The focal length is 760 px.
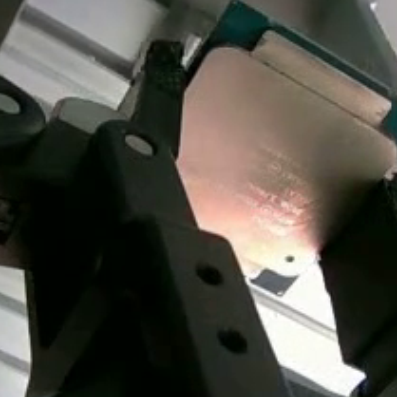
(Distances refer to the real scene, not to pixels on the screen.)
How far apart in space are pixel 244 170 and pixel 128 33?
0.223 m

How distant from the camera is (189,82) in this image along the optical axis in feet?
0.451

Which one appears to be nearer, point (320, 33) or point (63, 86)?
point (320, 33)

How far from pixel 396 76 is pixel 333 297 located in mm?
120

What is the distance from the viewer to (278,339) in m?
0.440

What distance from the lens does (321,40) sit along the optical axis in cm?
33.1

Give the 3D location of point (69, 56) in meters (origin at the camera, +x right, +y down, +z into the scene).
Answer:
(-0.061, -0.068, 0.360)

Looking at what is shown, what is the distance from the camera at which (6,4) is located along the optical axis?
0.329 meters

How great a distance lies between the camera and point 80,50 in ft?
1.176

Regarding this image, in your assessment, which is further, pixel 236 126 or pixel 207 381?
pixel 236 126

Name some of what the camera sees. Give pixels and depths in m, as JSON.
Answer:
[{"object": "cpu", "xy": [278, 183], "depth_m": 0.148}]

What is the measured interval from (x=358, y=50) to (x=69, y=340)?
215 mm

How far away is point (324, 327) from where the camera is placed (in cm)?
43.7

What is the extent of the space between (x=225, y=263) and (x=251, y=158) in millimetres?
58

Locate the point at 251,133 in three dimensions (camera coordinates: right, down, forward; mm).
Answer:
(10, -12, 142)

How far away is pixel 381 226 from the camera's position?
0.142 metres

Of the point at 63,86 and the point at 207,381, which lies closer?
the point at 207,381

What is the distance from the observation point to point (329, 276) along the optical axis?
152mm
